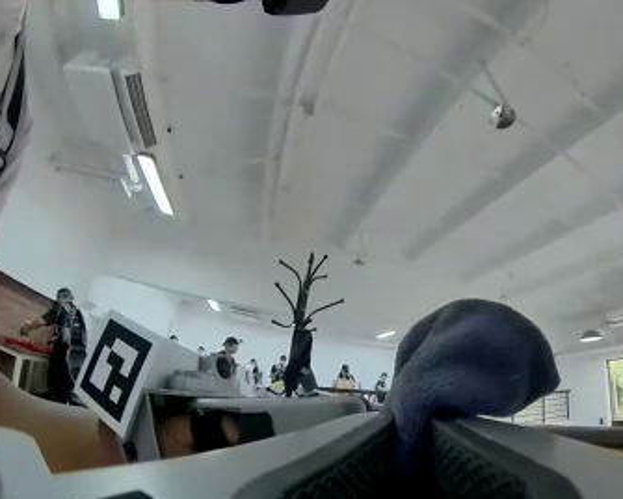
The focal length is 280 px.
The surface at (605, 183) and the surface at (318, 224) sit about 481 cm from each other.
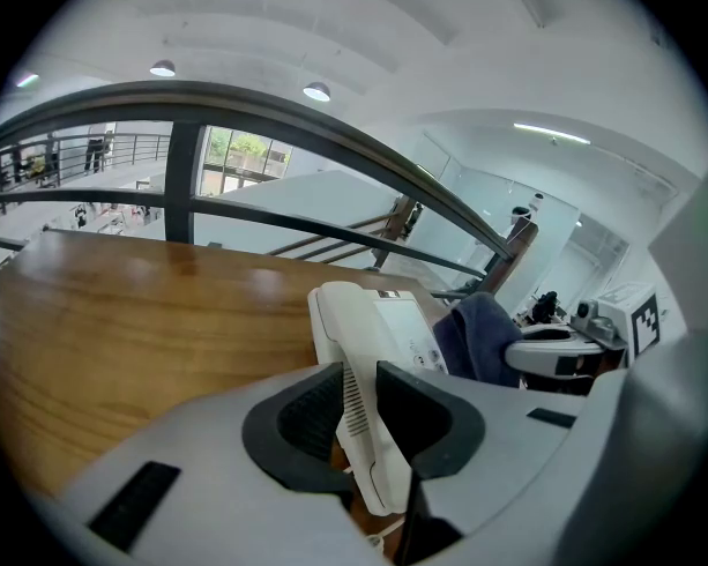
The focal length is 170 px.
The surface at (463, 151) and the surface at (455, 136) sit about 49 cm from each other.
